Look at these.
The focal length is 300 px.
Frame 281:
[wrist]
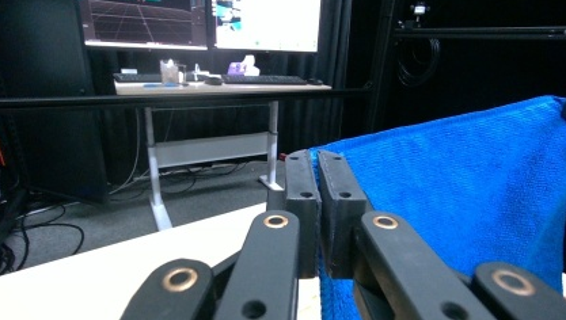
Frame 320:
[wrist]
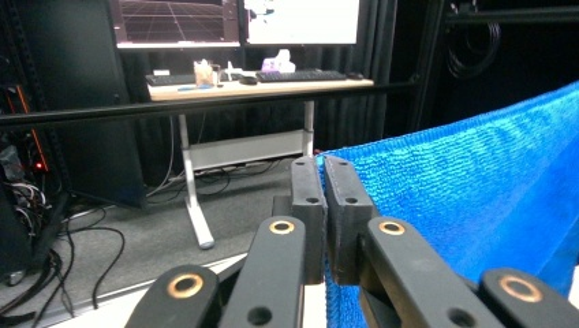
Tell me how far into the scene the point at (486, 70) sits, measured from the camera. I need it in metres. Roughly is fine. About 1.2 m from the camera.
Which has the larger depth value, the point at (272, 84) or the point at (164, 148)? The point at (164, 148) is further.
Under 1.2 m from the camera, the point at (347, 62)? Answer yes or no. no
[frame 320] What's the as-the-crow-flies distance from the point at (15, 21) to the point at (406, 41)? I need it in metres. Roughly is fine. Straight line: 1.7 m.
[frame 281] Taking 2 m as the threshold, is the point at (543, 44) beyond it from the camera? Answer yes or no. no
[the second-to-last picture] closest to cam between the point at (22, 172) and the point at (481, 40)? That's the point at (481, 40).
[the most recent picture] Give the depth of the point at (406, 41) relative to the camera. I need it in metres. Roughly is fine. Roughly 1.3 m.
